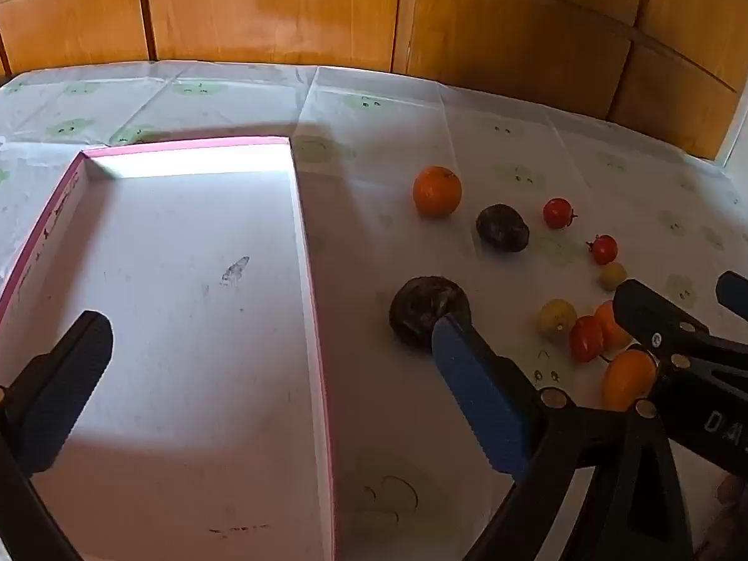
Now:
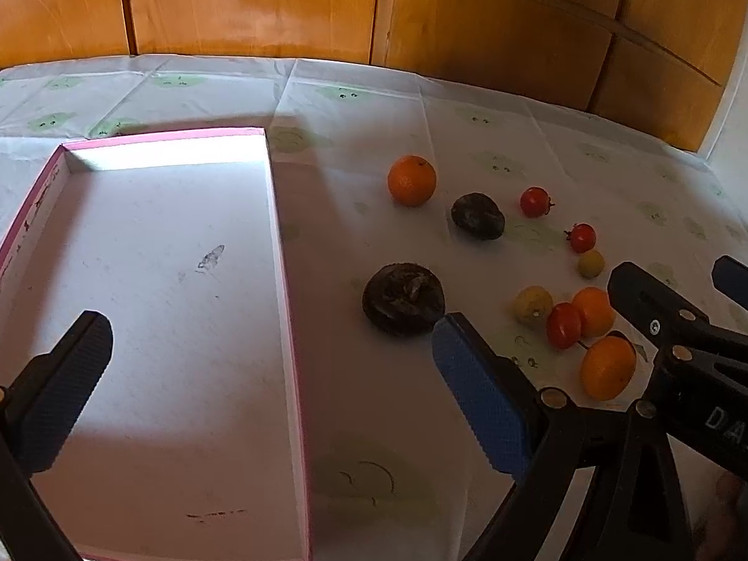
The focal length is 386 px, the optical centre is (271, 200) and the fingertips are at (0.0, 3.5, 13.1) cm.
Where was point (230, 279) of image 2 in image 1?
[255, 292]
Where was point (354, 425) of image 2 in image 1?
[380, 440]
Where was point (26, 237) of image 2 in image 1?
[46, 245]
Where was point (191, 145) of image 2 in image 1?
[213, 154]
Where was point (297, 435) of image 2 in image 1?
[324, 449]
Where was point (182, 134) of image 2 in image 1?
[204, 142]
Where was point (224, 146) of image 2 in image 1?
[247, 156]
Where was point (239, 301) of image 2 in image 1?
[264, 315]
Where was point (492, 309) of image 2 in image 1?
[517, 324]
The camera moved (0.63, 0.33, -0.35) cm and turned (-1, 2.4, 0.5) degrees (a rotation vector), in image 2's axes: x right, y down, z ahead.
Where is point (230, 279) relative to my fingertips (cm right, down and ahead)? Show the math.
Same point in image 1: (255, 292)
Lens distortion: small
With the camera's turn undone = (255, 292) rotated by (1, -2.4, -0.5) degrees = (240, 285)
Shift in x = 240 - 230 = 10 px
Pixels from centre = 240 - 271 = -31 px
Depth = (focal length × move right - pixels from centre × move ahead) / shift = (386 × 0.63 - (-31) × (-0.35)) / 10 = (243.18 - 10.85) / 10 = 232.33 / 10 = 23.2 cm
Right of the camera ≈ -2.5 cm
Down from the camera ≈ 4.9 cm
From the fingertips = (right, down, depth) - fingertips = (-2.5, 4.9, 23.2) - (0.0, 3.5, 13.1) = (-2.5, 1.4, 10.1) cm
Between the fingers? no
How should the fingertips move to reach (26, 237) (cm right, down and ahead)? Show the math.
Same point in image 1: (46, 245)
Lens distortion: too large to triangulate
Depth by eye ≈ 24.1 cm
Right of the camera ≈ -18.0 cm
Down from the camera ≈ 2.7 cm
From the fingertips = (right, down, depth) - fingertips = (-18.0, 2.7, 24.1) - (0.0, 3.5, 13.1) = (-18.0, -0.8, 11.0) cm
Between the fingers? no
